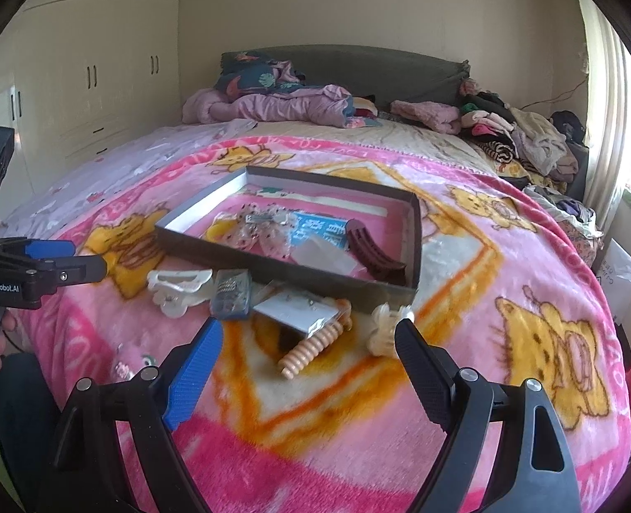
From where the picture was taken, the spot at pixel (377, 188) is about 38 cm away.
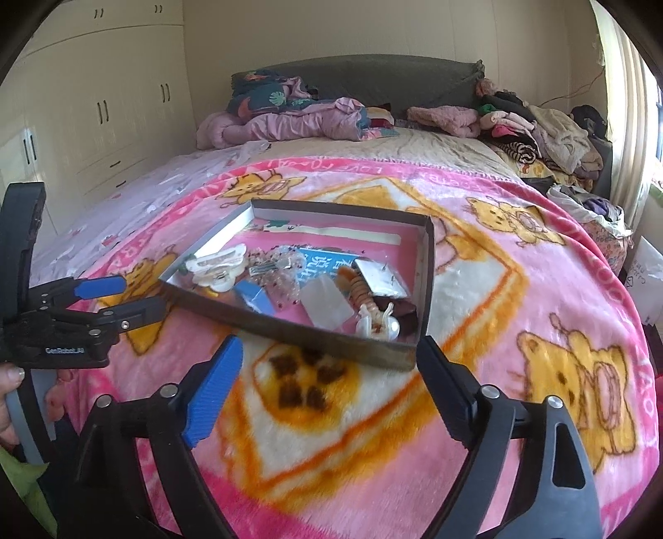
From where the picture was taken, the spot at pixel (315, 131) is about 121 cm away.
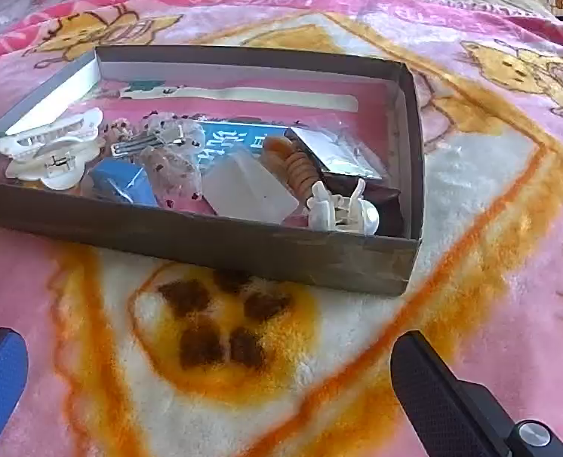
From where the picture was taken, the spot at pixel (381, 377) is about 20 cm away.
